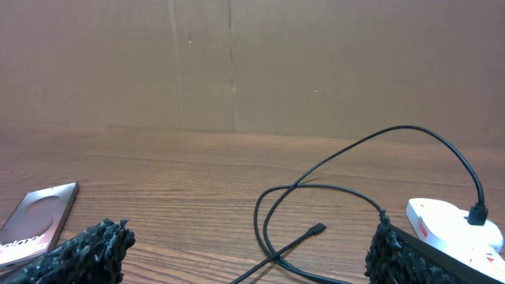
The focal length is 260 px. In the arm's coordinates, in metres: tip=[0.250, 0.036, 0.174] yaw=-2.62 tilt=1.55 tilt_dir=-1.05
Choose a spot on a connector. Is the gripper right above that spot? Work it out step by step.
Connector: at (477, 215)
Spot straight below the gripper: below the image
Gap right in the image ≈ 0.234 m
Gap up in the image ≈ 0.133 m
Image right, in the arm's axes = (cos(yaw), sin(yaw)) = (cos(-2.62), sin(-2.62)) = (-0.867, -0.498)
Image up, in the arm's axes = (-sin(yaw), cos(yaw)) = (0.498, -0.867)
Move = gap right * image right + gap up * image up = 0.234 * (-0.867, -0.498) + 0.133 * (0.498, -0.867) = (-0.137, -0.232) m
Target = tip + move = (0.250, 0.036) + (-0.137, -0.232) = (0.113, -0.196) m
Length of the move = sqrt((-0.137)^2 + (-0.232)^2) = 0.269 m
Lined up (within 0.02 m)? 0.269 >= 0.02, so no
